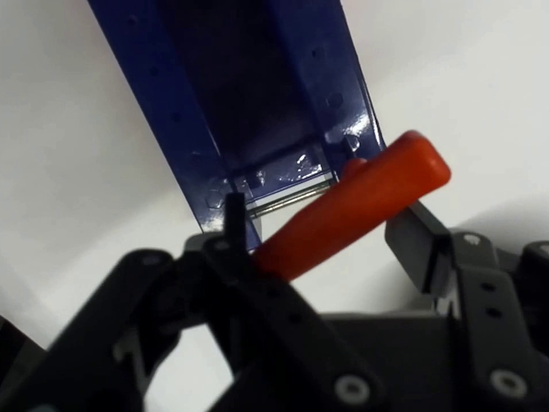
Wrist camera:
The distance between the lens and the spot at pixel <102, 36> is 25.9cm.
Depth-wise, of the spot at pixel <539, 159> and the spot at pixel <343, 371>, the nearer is the spot at pixel <343, 371>.
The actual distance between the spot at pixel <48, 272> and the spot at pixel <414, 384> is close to 29.0cm.
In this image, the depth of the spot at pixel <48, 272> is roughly 29.7cm.
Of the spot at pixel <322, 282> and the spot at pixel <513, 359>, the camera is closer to the spot at pixel <513, 359>.
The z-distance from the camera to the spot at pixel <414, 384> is 7.6cm.
